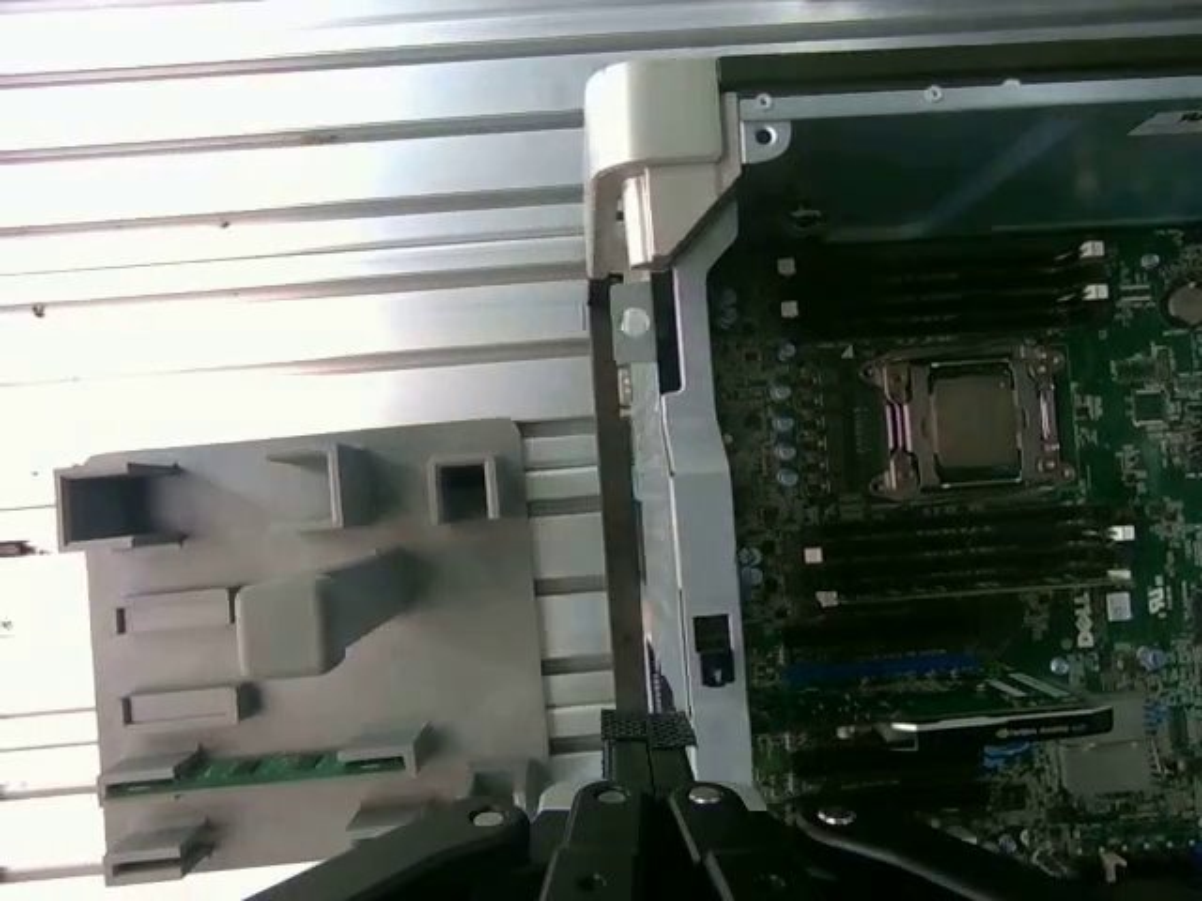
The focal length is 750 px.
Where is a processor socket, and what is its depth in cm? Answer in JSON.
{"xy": [970, 415], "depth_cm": 35.5}
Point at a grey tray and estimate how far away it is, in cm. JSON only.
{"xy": [470, 618], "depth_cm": 36.6}
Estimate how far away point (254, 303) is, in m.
0.38
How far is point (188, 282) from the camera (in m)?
0.38
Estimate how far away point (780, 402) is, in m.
0.36
